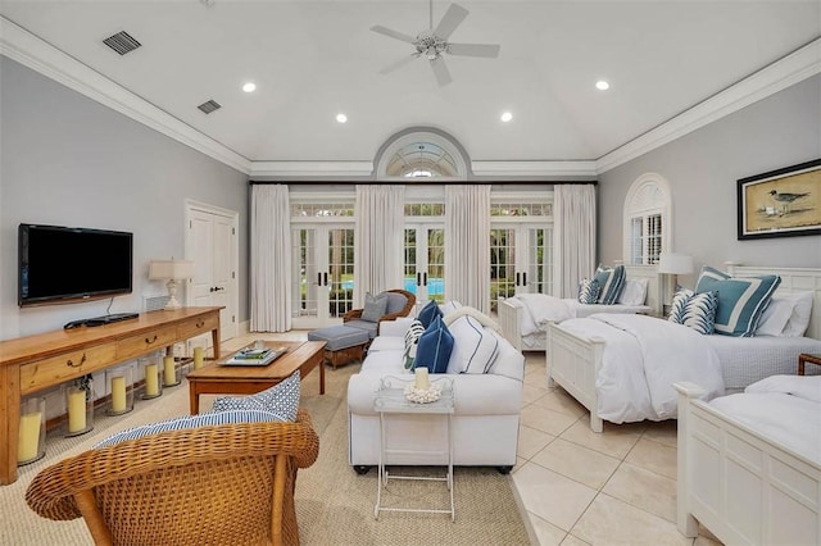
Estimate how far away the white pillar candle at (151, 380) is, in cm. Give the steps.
Opposite edges: (152, 362), (152, 398)
Actual size ≈ 34.8 cm
Apparent size = 398 − 362 = 36 px
Focal length ≈ 370 px
Distance from the camera = focal length × actual size / apparent size = 370 × 34.8 / 36 = 357.7 cm
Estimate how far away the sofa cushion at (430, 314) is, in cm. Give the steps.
Opposite edges: (417, 320), (437, 303)
Actual size ≈ 22.6 cm
Apparent size = √((437 − 417)² + (320 − 303)²) = 26 px
Distance from the camera = focal length × actual size / apparent size = 370 × 22.6 / 26 = 321.6 cm
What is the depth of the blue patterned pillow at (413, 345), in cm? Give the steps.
Opposite edges: (419, 320), (404, 368)
Actual size ≈ 38.8 cm
Apparent size = √((419 − 404)² + (368 − 320)²) = 50 px
Distance from the camera = focal length × actual size / apparent size = 370 × 38.8 / 50 = 287.1 cm
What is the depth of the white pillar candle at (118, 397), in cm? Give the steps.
Opposite edges: (118, 375), (119, 414)
Actual size ≈ 33.6 cm
Apparent size = √((119 − 118)² + (414 − 375)²) = 39 px
Distance from the camera = focal length × actual size / apparent size = 370 × 33.6 / 39 = 318.8 cm
